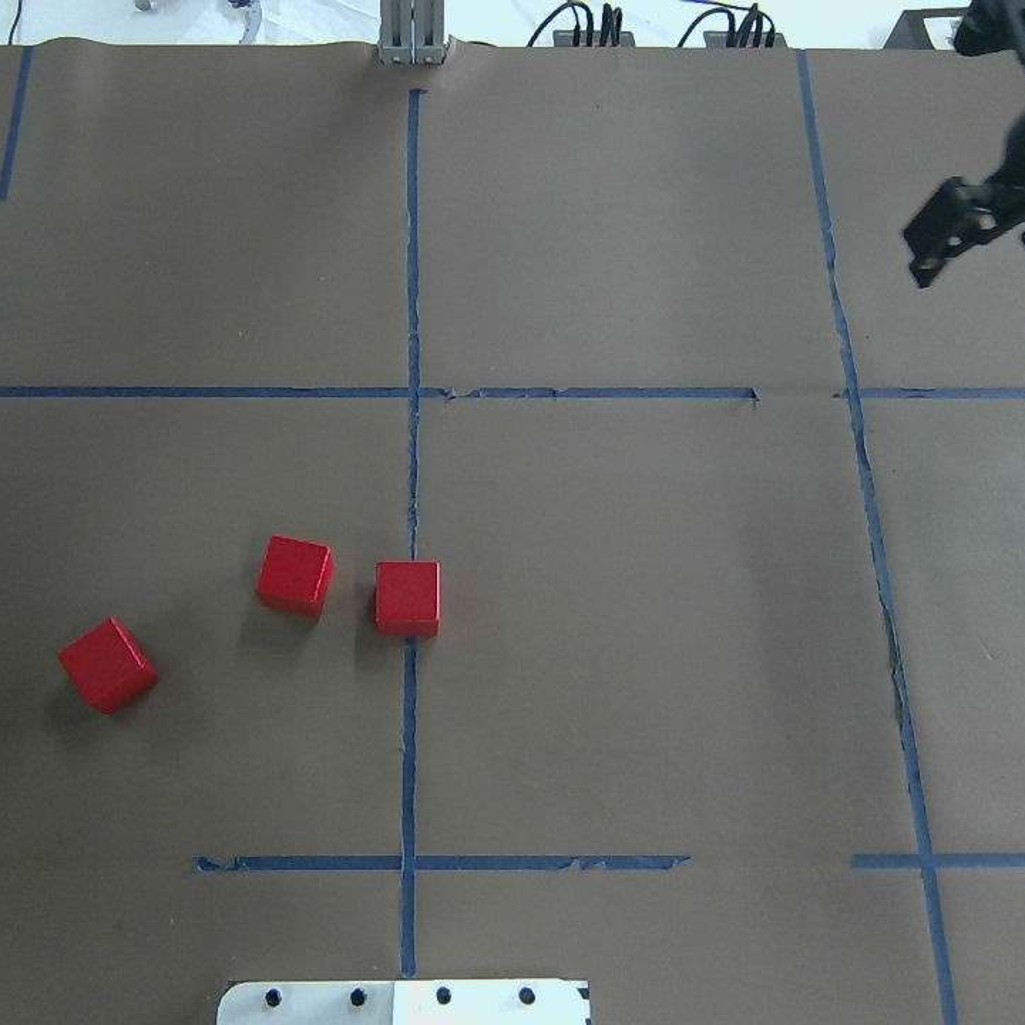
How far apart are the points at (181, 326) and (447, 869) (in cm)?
53.4
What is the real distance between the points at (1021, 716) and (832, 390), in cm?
31.3
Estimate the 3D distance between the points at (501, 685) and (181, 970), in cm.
31.8
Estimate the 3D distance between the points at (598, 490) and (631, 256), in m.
0.246
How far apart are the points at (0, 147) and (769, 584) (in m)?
0.840
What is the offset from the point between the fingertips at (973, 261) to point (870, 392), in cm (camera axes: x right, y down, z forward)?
-0.1, 7.6, 17.0
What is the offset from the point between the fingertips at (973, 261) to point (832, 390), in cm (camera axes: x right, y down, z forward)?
-3.5, 7.4, 17.1
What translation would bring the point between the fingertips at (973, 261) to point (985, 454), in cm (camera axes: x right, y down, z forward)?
9.5, 13.3, 15.5
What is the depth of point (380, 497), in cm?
86.0
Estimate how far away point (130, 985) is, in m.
0.726
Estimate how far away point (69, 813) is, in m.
0.766
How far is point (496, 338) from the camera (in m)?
0.921
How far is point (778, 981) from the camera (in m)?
0.731
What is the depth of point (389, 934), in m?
0.737
